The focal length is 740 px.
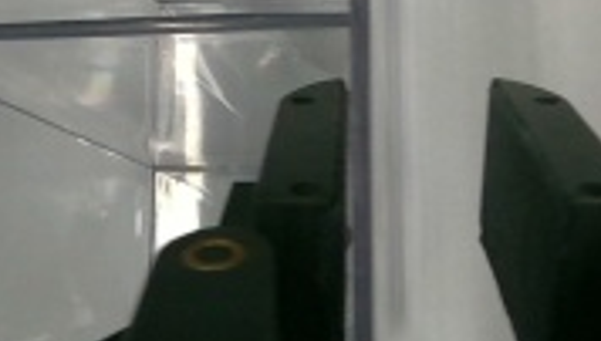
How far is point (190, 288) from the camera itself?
0.238 feet

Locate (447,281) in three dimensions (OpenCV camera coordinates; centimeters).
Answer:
(3.5, 2.7, 17.3)

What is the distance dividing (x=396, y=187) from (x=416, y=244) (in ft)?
0.05

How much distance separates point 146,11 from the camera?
0.19m

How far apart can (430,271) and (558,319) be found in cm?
9.3

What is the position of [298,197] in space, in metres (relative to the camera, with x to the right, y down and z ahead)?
(0.000, 0.003, 0.082)

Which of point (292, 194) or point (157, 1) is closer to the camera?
point (292, 194)

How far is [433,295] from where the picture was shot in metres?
0.17

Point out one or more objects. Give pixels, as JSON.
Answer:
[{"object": "end wall", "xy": [359, 25]}]

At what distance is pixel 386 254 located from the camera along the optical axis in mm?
175

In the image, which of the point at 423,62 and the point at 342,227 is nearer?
the point at 342,227

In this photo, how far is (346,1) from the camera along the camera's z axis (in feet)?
0.60

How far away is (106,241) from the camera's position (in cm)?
18.3

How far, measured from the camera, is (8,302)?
0.602 feet

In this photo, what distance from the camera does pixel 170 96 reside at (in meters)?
0.18

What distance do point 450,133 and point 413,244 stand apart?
0.03 m

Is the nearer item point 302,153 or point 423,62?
point 302,153

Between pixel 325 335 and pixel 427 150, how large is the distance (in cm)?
10.0
